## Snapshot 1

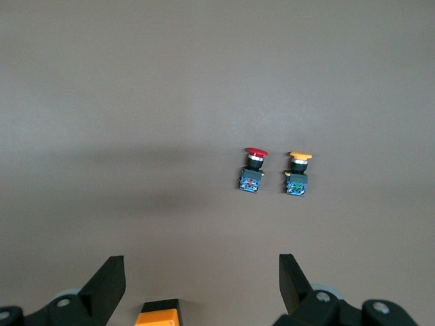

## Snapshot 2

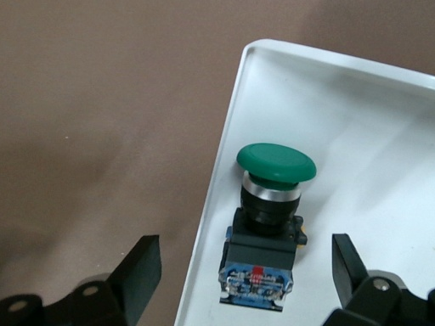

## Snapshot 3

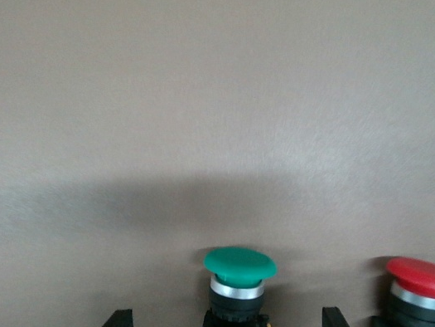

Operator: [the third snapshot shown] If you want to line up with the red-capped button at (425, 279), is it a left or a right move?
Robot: right
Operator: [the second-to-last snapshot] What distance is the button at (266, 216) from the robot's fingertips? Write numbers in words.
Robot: two centimetres
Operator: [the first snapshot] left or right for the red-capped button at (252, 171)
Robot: right
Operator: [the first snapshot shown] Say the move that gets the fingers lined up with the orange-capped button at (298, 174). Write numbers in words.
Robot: right: sixteen centimetres and up: zero centimetres
